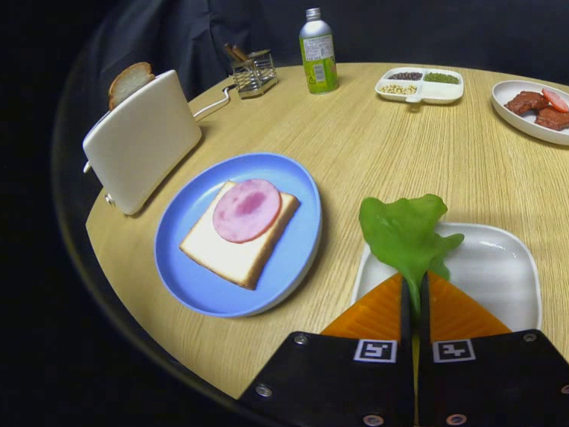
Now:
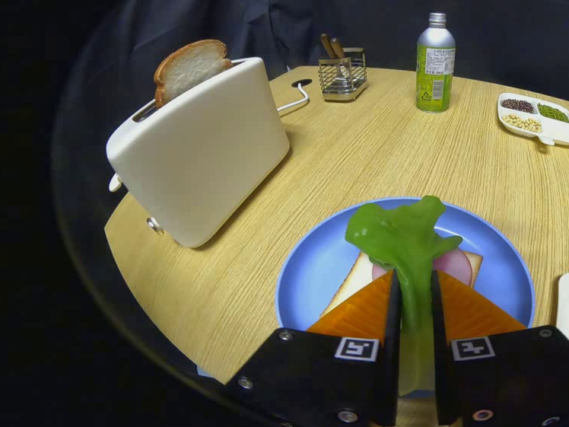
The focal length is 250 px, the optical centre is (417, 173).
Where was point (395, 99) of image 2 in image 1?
[295, 88]
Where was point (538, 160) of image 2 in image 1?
[403, 119]
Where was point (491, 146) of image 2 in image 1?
[359, 112]
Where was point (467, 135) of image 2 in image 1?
[342, 107]
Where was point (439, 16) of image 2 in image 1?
[314, 11]
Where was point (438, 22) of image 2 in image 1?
[313, 16]
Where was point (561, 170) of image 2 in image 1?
[427, 125]
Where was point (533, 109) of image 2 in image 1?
[420, 77]
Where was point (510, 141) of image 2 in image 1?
[381, 106]
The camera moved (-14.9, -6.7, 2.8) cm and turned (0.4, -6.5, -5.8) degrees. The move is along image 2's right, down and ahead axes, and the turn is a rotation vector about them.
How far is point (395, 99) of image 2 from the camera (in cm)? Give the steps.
In image 1: (295, 88)
Lens distortion: too large to triangulate
Depth by eye ≈ 47.7 cm
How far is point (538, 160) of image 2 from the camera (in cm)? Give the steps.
In image 1: (403, 119)
Lens distortion: too large to triangulate
Depth by eye ≈ 33.7 cm
